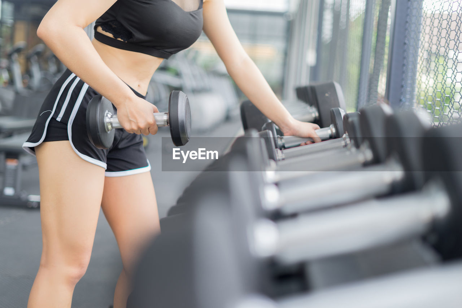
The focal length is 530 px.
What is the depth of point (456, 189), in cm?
34.9
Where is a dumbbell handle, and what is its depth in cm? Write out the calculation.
Pixel: (360, 225)
Edge pixels: (274, 247), (450, 203)
Apparent size = √((450 - 274)² + (247 - 203)²) = 181 px
Actual size ≈ 13.0 cm
Depth = focal length · actual size / apparent size = 530 · 13.0 / 181 = 38.1 cm
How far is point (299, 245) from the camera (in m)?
0.380
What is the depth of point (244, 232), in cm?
34.7
